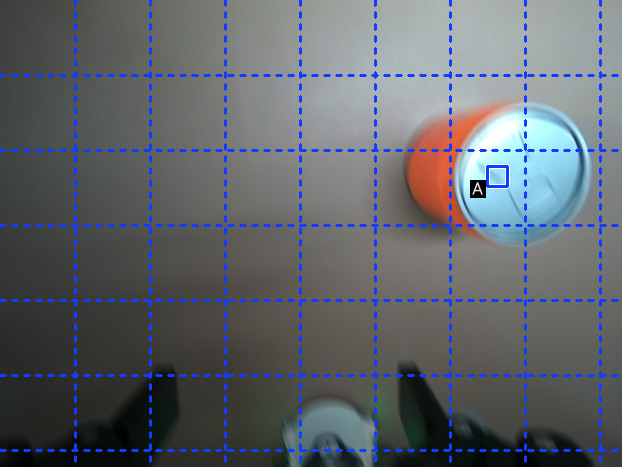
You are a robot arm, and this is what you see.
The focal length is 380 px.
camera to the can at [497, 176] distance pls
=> Close to 17.7 in.
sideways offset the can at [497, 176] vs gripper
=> I'd say 9.3 in to the right.
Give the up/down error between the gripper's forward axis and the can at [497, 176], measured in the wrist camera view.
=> Offset is 3.8 in up.
